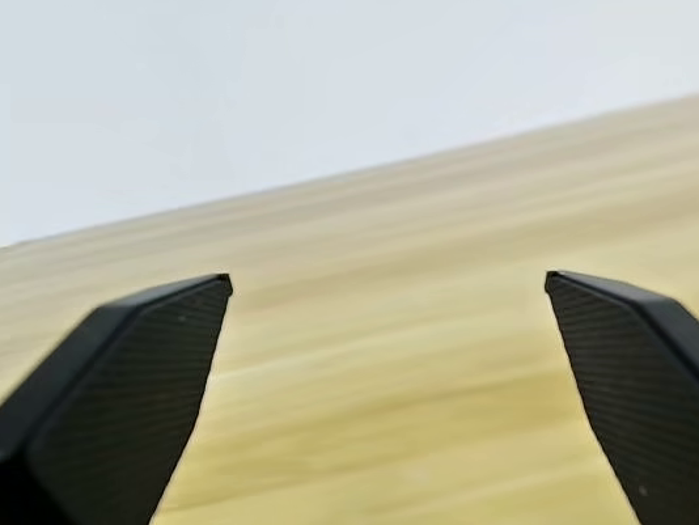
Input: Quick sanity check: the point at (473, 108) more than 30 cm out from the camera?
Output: yes
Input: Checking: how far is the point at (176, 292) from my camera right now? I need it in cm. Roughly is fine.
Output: approximately 8 cm
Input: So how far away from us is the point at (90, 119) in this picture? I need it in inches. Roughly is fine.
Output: approximately 21 in
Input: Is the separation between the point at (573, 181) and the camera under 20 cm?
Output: no
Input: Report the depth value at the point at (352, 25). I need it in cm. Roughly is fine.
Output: approximately 52 cm
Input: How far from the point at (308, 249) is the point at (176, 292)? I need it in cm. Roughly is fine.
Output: approximately 32 cm
